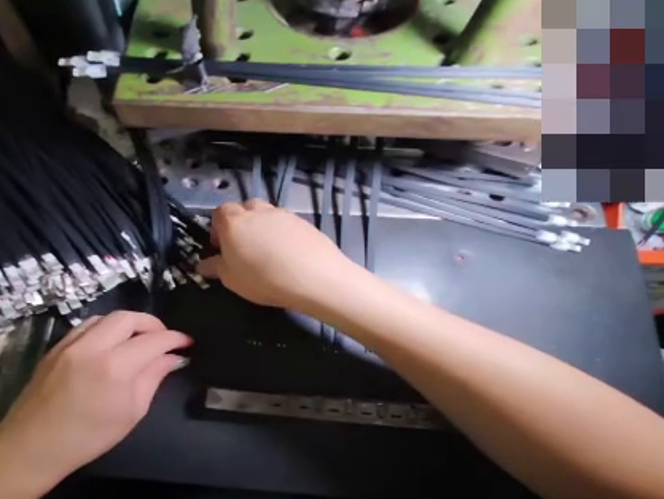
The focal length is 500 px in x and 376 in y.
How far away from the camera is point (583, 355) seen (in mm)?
384

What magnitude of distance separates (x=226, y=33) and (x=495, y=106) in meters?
0.160

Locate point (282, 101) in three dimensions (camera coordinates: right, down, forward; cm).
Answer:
(-3.1, -11.2, 29.6)

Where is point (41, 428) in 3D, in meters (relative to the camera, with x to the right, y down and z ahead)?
(-0.148, 0.122, 0.220)

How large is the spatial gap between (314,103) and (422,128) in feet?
0.219

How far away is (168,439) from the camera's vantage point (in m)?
0.293

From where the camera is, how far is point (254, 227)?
293 mm

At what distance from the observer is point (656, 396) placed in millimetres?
388

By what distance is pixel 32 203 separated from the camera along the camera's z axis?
29.5 cm

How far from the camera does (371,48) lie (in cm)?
32.8

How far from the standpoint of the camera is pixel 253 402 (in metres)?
0.300

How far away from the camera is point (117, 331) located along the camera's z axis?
0.268 m

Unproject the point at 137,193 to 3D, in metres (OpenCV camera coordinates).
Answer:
(-0.144, -0.055, 0.351)

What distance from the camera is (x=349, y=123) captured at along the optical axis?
31.3cm
